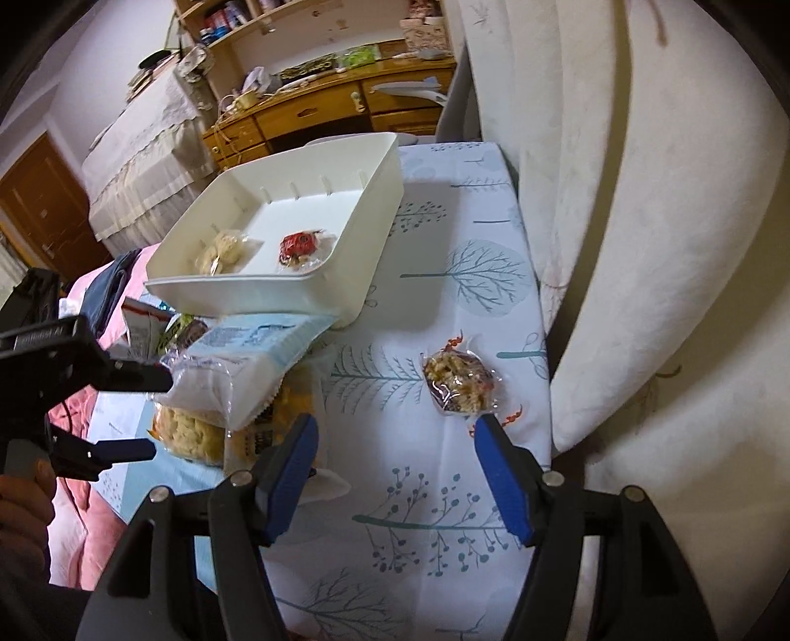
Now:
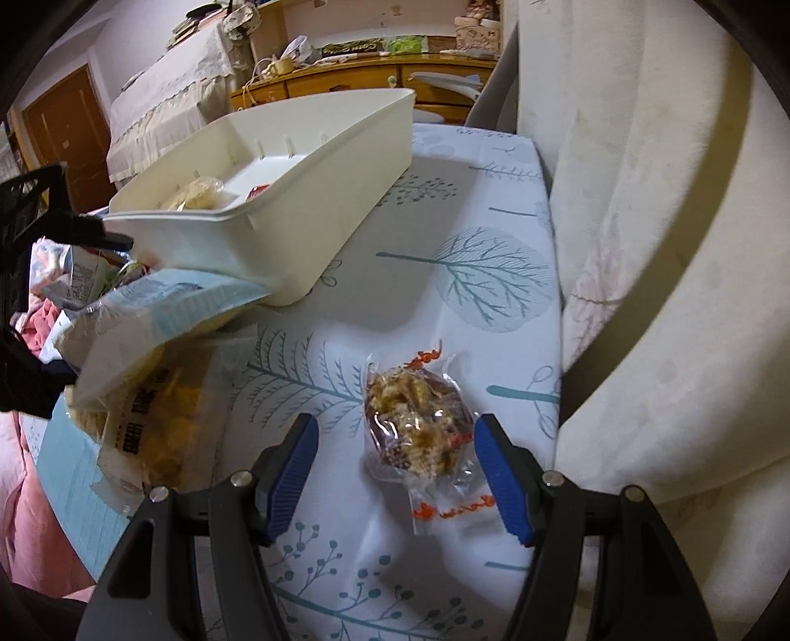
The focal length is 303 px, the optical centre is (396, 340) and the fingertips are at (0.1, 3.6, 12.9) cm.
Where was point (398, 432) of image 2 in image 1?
[450, 389]
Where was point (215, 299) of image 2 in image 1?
[304, 333]
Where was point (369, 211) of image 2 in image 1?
[385, 242]
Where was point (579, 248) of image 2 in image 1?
[542, 248]
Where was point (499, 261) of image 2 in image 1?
[488, 265]
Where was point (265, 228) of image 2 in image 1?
[332, 277]
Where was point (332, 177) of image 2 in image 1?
[361, 228]
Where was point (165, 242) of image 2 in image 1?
[234, 297]
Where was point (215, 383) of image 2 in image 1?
[318, 390]
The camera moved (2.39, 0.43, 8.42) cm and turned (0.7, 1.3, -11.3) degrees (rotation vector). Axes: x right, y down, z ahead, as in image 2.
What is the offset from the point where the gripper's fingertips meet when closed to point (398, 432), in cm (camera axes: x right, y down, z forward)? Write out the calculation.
Same point in image 1: (450, 389)
Lens distortion: small
Corrected for the turn = (450, 389) rotated by (-0.7, -1.3, 11.3) degrees = (432, 402)
Shift in x = 432 − 398 = 34 px
Pixels from centre = 432 − 396 = 36 px
Depth = (focal length × move right − pixels from centre × move ahead) / shift = (303 × 2.39 − 36 × 8.42) / 34 = (724.17 − 303.12) / 34 = 421.05 / 34 = 12.4 cm
Right of the camera = (x − centre x) × depth / focal length = (398 − 396) × 12.4 / 303 = 0.1 cm
Down from the camera = (y − centre y) × depth / focal length = (432 − 340) × 12.4 / 303 = 3.8 cm
Offset = (right, down, depth) − fingertips = (0.1, 3.8, 12.4) − (0.1, 3.6, 12.9) = (0.0, 0.2, -0.5) cm
Between the fingers? yes
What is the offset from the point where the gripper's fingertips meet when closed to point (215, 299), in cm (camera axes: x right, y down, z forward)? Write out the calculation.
Same point in image 1: (304, 333)
Lens distortion: too large to triangulate
Estimated depth ≈ 14.0 cm
Right of the camera ≈ -9.7 cm
Down from the camera ≈ -2.2 cm
Offset = (right, down, depth) − fingertips = (-9.7, -2.2, 14.0) − (0.1, 3.6, 12.9) = (-9.8, -5.8, 1.1) cm
Between the fingers? no
